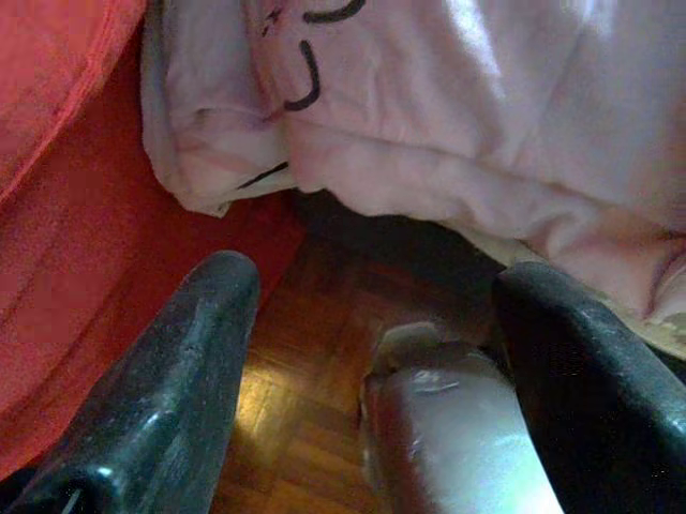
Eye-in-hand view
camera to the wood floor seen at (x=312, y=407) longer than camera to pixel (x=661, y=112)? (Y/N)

Y

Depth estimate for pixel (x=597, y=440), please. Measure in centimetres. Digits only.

6.4

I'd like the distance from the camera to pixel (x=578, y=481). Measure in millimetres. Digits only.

68

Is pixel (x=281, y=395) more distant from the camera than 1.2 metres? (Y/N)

N

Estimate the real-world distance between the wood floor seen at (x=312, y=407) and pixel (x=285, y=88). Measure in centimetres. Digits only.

44.5

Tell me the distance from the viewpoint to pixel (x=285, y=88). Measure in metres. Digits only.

0.191

